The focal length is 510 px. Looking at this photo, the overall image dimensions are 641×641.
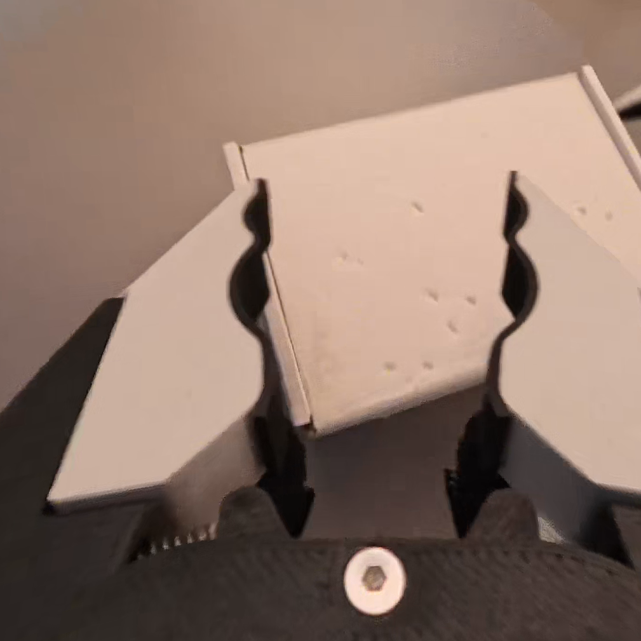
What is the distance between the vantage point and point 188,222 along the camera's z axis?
241 millimetres

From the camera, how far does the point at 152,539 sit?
7.2 cm

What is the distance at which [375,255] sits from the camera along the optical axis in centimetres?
17.6

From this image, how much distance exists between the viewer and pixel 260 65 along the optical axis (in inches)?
10.13

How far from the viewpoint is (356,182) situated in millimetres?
181

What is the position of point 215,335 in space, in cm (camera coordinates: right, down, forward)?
(-1.6, 0.1, 8.9)

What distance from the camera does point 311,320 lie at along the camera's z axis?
6.77 inches

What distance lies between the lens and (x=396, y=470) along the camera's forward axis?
0.22 meters

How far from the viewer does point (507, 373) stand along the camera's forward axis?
3.01 inches

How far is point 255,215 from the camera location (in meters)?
0.13
